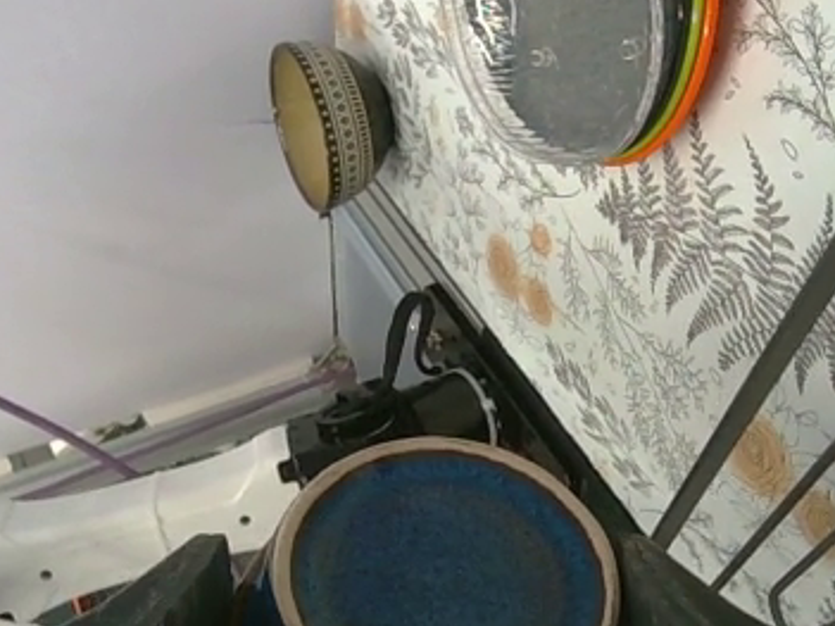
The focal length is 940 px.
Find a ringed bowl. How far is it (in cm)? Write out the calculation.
Location: (331, 120)
Endpoints: (316, 47), (354, 197)
Span in pixels = sqrt((354 - 316)**2 + (197 - 47)**2) = 155 px
Actual span ~ 9.6 cm
Depth = focal length * actual span / span in pixels = 940 * 9.6 / 155 = 58.2 cm
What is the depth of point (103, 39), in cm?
63.8
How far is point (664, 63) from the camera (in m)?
0.312
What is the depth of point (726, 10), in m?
0.324
